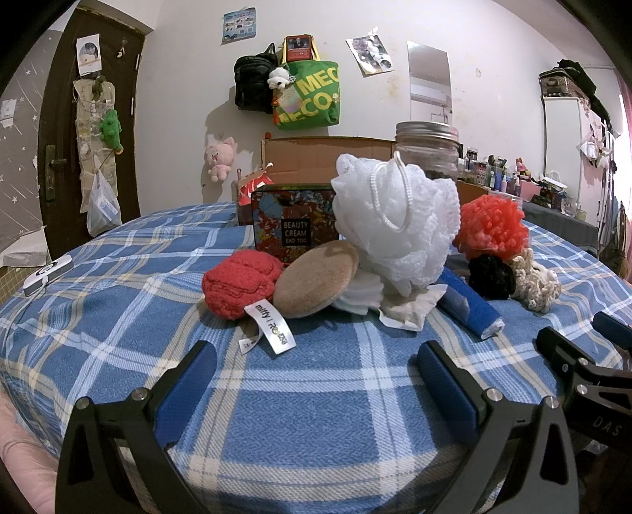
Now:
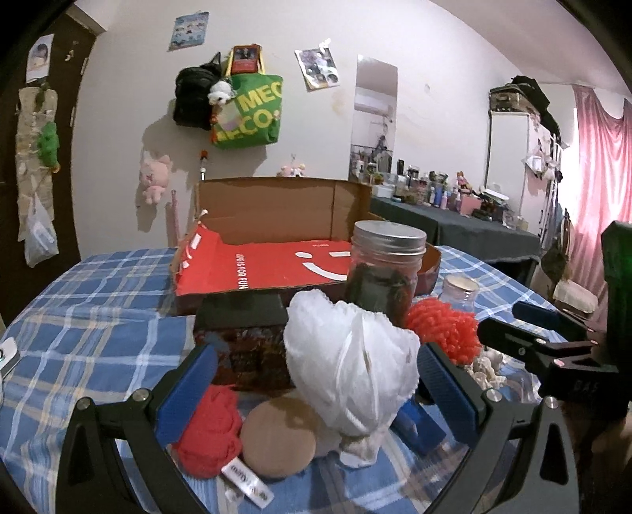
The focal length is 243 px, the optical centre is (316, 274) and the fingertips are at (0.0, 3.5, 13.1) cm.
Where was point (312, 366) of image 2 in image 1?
[353, 187]
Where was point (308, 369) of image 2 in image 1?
[349, 192]
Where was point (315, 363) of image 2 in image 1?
[355, 186]
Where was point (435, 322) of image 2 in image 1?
[478, 208]
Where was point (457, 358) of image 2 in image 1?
[504, 243]
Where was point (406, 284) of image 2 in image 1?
[443, 167]
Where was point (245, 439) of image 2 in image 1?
[280, 283]
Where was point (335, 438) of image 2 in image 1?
[375, 284]
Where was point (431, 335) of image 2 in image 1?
[475, 219]
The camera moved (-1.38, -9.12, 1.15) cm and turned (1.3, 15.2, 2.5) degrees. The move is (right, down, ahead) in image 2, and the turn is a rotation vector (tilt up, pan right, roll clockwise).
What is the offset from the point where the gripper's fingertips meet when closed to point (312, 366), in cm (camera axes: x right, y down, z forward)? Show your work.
In image 1: (353, 187)
Lens distortion: small
Corrected for the turn = (353, 187) rotated by (-1.3, -15.2, -2.5) degrees = (284, 193)
Disparity in y = 193 - 366 = -173 px
Pixels from centre = 193 - 274 = -81 px
Depth = (focal length * move down - pixels from centre * move ahead) / disparity = (243 * (-9.12) - (-81) * 1.15) / (-173) = (-2216.16 - (-93.15)) / (-173) = -2123.01 / (-173) = 12.3 cm
Right of the camera ≈ -0.2 cm
Down from the camera ≈ 4.9 cm
From the fingertips = (right, down, depth) - fingertips = (-0.2, 4.9, 12.3) - (0.0, 3.5, 13.1) = (-0.2, 1.4, -0.8) cm
Between the fingers? maybe
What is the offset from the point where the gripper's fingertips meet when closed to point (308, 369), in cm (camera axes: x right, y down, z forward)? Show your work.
In image 1: (349, 192)
Lens distortion: small
Corrected for the turn = (349, 192) rotated by (-1.3, -15.2, -2.5) degrees = (281, 198)
Disparity in y = 198 - 369 = -171 px
Pixels from centre = 198 - 274 = -76 px
Depth = (focal length * move down - pixels from centre * move ahead) / disparity = (243 * (-9.12) - (-76) * 1.15) / (-171) = (-2216.16 - (-87.4)) / (-171) = -2128.76 / (-171) = 12.4 cm
Right of the camera ≈ -0.4 cm
Down from the camera ≈ 5.1 cm
From the fingertips = (right, down, depth) - fingertips = (-0.4, 5.1, 12.4) - (0.0, 3.5, 13.1) = (-0.4, 1.6, -0.7) cm
Between the fingers? maybe
